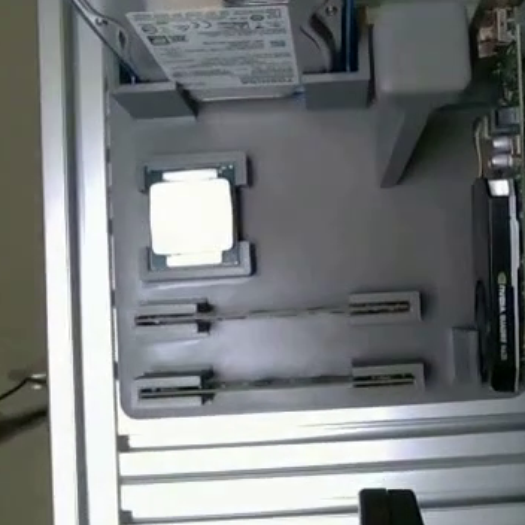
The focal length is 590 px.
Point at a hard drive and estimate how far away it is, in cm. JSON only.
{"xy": [233, 35], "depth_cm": 24.0}
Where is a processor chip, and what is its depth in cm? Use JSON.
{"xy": [193, 215], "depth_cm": 30.0}
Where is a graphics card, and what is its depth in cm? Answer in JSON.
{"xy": [501, 282], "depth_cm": 24.0}
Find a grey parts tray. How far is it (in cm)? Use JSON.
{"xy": [302, 191], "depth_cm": 31.5}
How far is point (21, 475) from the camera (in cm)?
115.4
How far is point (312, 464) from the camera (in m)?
0.320
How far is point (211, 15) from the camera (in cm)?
22.3
